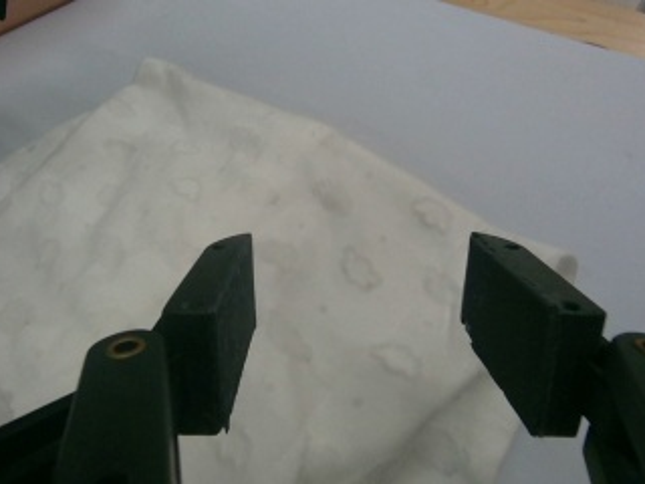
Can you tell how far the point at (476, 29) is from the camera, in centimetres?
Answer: Roughly 29.3 cm from the viewpoint.
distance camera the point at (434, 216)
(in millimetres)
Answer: Somewhere near 198 mm.
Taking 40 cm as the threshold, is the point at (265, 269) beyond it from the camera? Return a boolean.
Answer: false
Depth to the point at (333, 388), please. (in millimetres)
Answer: Maybe 152 mm.
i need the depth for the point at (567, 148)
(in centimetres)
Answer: 22.2 cm.
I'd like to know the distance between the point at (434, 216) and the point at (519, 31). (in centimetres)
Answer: Somewhere around 17.6 cm.
